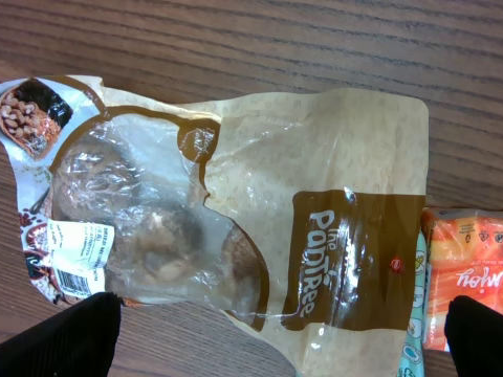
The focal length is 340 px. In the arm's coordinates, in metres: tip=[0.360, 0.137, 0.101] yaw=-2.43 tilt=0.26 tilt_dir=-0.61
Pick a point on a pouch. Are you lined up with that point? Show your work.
Pouch: at (257, 199)
Where the gripper would land: (294, 240)
Offset right in the image ≈ -0.018 m
Offset up in the image ≈ 0.018 m
Image right, in the arm's axes = (cos(yaw), sin(yaw)) = (cos(-2.43), sin(-2.43)) = (-0.757, -0.653)
Image up, in the arm's axes = (-sin(yaw), cos(yaw)) = (0.653, -0.757)
Move = offset right × image right + offset up × image up = -0.018 × (-0.757, -0.653) + 0.018 × (0.653, -0.757) = (0.025, -0.002) m
Target = tip + move = (0.360, 0.137) + (0.025, -0.002) = (0.385, 0.135) m
Distance to move = √(0.025² + (-0.002)²) = 0.025 m
Lined up (within 0.02 m)? 0.025 ≥ 0.02, so no
